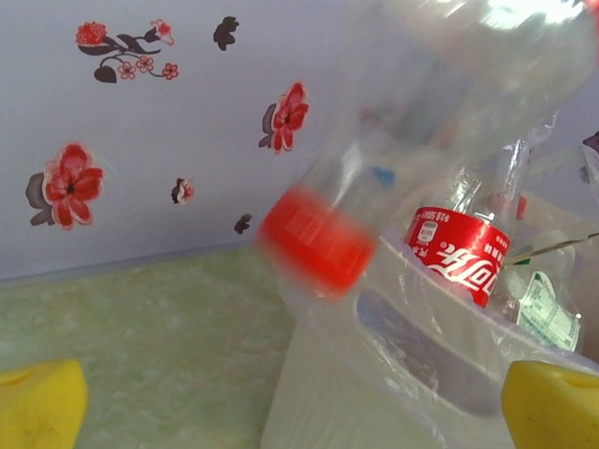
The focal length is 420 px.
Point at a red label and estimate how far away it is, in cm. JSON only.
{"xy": [457, 245], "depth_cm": 24.1}
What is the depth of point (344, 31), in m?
0.649
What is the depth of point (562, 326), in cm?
26.5
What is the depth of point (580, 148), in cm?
63.2
